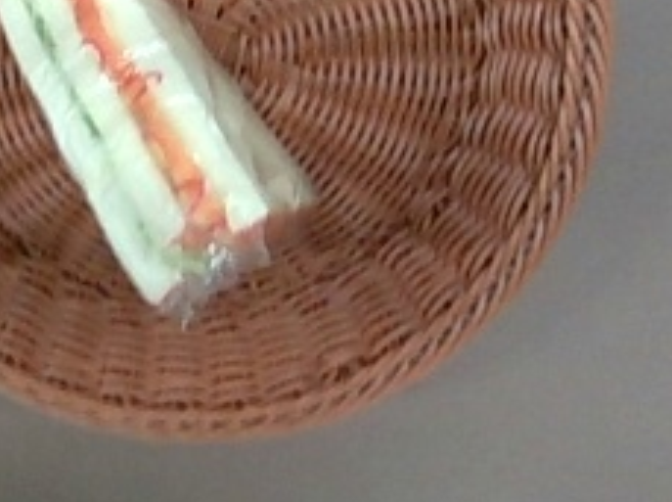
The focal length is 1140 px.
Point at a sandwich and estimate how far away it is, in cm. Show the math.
Position in the image: (192, 189)
Edge pixels: (63, 156), (205, 47)
Apparent size = √((205 − 63)² + (156 − 47)²) = 179 px
Physical size ≈ 5.9 cm
Distance from the camera = focal length × physical size / apparent size = 1140 × 5.9 / 179 = 37.6 cm
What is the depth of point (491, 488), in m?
0.516
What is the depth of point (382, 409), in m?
0.505
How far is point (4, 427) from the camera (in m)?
0.516
